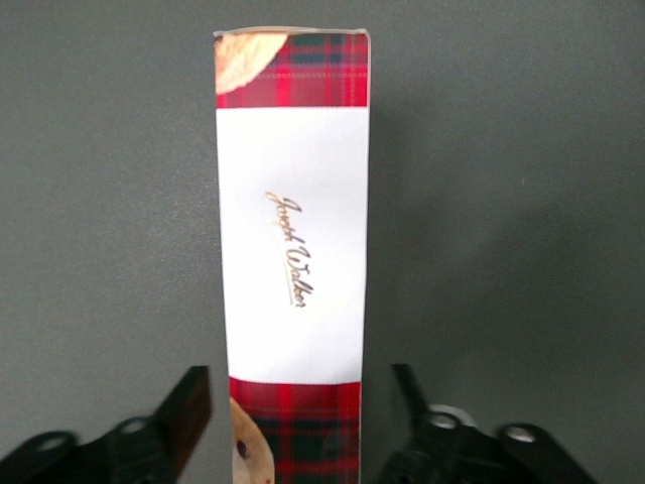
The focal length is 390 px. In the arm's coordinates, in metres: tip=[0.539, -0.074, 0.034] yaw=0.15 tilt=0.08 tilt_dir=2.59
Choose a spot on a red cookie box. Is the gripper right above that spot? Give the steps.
Red cookie box: pixel (292, 252)
Spot straight below the gripper: (296, 372)
Offset right in the picture ≈ 0.008 m
Offset up in the picture ≈ 0.057 m
Picture right, in the arm's axes = (cos(yaw), sin(yaw)) = (cos(0.15), sin(0.15)) = (0.989, 0.149)
Picture up, in the arm's axes = (-sin(yaw), cos(yaw)) = (-0.149, 0.989)
Move = offset right × picture right + offset up × picture up = 0.008 × (0.989, 0.149) + 0.057 × (-0.149, 0.989) = (-0.001, 0.058) m
New position = tip + move = (0.539, -0.074) + (-0.001, 0.058) = (0.538, -0.016) m
Distance to move = √((-0.001)² + 0.058²) = 0.058 m
Lined up (within 0.02 m)? 0.058 ≥ 0.02, so no
